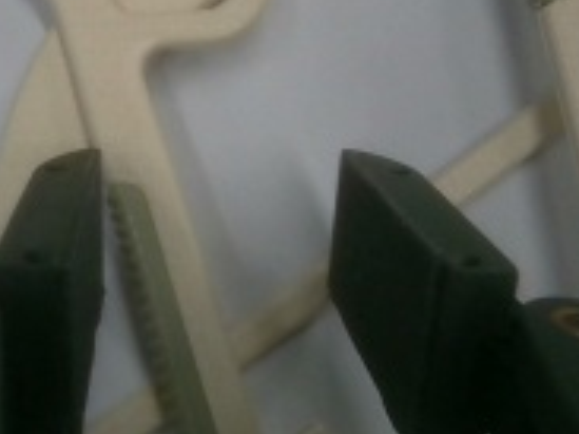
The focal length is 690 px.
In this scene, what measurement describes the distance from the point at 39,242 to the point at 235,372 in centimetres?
4.7

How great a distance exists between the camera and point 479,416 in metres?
0.078

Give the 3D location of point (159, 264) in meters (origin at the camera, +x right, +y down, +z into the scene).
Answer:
(-0.021, 0.008, 0.108)

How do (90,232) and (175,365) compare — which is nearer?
(90,232)

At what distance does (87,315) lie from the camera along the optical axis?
3.02 inches

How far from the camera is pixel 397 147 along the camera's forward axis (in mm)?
123

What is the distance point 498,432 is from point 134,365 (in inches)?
2.21

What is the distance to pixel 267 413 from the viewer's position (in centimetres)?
11.2

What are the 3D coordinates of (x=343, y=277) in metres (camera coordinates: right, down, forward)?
(0.007, 0.008, 0.098)

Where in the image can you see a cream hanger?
[159,302]

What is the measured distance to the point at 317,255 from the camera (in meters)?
0.118

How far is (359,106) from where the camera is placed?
123mm

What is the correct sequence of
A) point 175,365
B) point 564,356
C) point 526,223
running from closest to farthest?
point 564,356 → point 175,365 → point 526,223

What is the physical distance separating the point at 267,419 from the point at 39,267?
5.7cm

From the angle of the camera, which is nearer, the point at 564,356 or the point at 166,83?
the point at 564,356

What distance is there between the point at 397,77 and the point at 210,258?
4.6 centimetres

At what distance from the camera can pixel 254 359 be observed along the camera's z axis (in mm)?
113

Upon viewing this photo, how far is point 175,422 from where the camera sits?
107 mm
